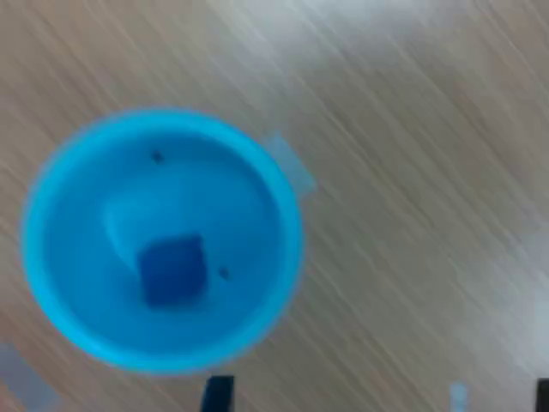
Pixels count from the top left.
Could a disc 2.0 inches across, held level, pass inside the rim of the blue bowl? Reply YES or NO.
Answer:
YES.
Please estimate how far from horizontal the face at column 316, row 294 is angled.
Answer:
0°.
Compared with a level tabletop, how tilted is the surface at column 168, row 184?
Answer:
4°.
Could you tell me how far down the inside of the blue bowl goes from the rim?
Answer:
2.8 inches.
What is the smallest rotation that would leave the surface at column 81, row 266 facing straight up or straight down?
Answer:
89°.
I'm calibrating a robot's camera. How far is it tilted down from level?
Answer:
81°.
